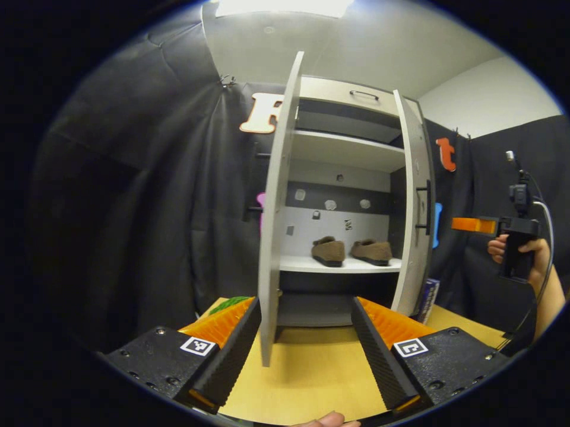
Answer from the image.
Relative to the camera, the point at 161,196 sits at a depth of 60.5 centimetres.
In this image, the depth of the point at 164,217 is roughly 62.5 centimetres.
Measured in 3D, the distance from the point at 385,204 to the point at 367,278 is 38.6 centimetres.
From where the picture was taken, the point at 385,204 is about 76.2 centimetres away.
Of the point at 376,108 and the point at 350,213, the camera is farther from the point at 350,213.
